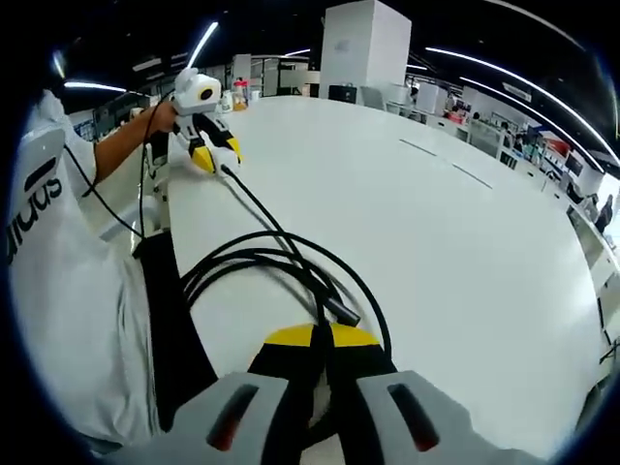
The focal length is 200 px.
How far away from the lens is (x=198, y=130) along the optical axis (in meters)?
0.294

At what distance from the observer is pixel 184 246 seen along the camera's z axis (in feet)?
0.577

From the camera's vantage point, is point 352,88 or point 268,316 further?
point 352,88

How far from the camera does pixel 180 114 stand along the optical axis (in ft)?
0.770

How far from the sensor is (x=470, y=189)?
1.079 ft

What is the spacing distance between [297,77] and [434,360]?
6775mm

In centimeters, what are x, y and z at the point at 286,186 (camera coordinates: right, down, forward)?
(-4.9, -6.8, 26.9)

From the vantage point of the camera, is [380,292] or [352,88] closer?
[380,292]

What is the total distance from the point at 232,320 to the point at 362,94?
2.752m

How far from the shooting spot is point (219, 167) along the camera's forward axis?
26.9 cm

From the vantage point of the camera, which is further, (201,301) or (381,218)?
(381,218)

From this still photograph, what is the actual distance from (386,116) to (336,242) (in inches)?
40.21

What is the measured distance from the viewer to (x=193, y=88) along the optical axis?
0.212 metres

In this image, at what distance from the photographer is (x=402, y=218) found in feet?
0.758

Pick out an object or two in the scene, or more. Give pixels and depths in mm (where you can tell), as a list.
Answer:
- black cable [262, 254]
- white t-shirt [68, 291]
- white table [436, 242]: 203 mm

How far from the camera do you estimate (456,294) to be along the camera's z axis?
0.503ft

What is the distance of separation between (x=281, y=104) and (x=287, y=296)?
124.1cm

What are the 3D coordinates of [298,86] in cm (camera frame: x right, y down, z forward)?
(-70.0, -450.8, 493.0)
